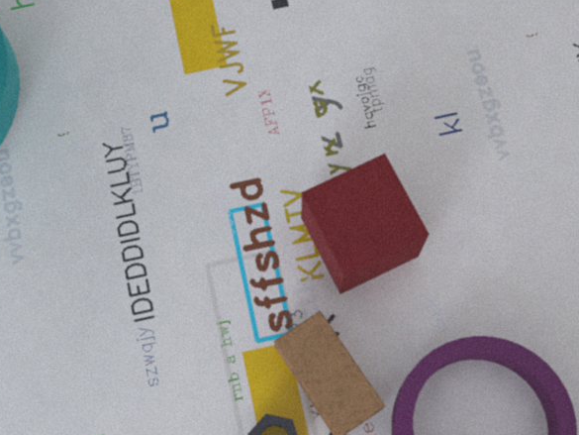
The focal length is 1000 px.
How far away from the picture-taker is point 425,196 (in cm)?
59.3

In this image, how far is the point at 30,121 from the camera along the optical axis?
0.608 m

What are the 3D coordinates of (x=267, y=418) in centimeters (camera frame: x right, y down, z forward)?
(-1.2, 10.9, 54.5)

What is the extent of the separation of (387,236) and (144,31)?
0.210 m

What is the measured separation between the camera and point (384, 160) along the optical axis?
54.6cm

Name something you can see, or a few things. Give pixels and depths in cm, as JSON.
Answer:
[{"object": "box", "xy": [329, 375], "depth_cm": 54.0}, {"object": "cube", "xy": [362, 223], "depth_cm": 53.6}]

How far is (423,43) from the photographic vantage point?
24.40 inches

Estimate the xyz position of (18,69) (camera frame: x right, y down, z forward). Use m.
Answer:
(-0.166, -0.090, 0.611)

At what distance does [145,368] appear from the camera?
0.566 meters

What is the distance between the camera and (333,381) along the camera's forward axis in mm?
539

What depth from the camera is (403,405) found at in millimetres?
535

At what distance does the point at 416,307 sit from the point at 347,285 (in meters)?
0.043

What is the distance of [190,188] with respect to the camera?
23.44 inches
